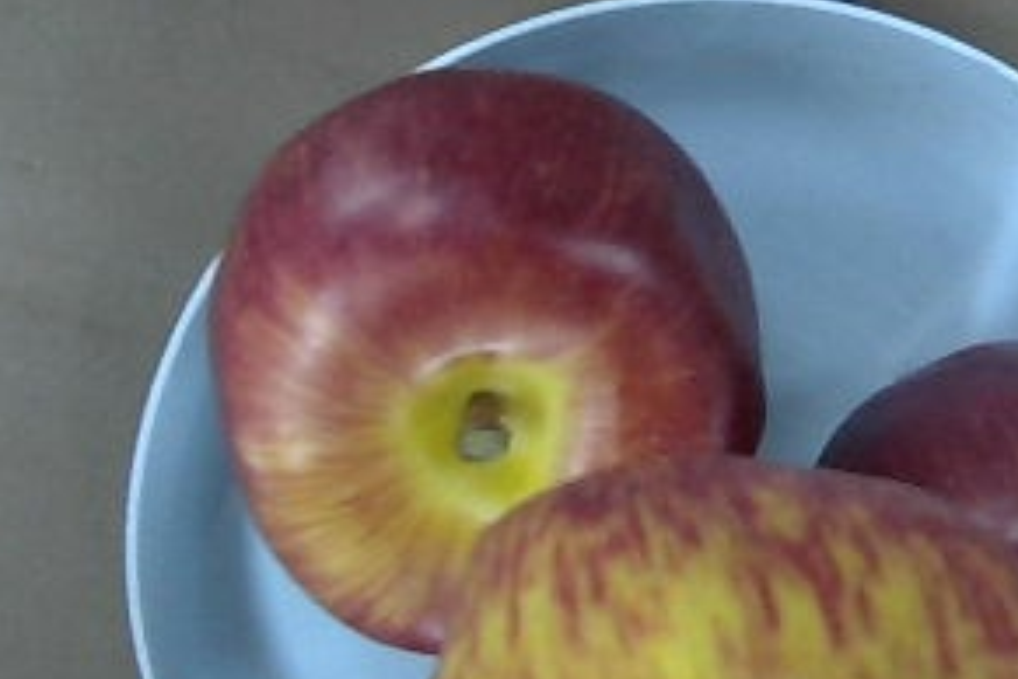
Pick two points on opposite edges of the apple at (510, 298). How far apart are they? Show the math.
Actual size ≈ 7.1 cm
Endpoints: (235, 471), (701, 179)
Size in pixels = √((701 - 235)² + (471 - 179)²) = 550 px
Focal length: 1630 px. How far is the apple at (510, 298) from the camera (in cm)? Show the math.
Depth = focal length · actual size / size in pixels = 1630 · 7.1 / 550 = 21.0 cm
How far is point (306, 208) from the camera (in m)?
0.20
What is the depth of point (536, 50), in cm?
24.7
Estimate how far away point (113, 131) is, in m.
0.27
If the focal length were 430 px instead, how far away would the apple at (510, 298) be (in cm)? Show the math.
Depth = focal length · actual size / size in pixels = 430 · 7.1 / 550 = 5.6 cm
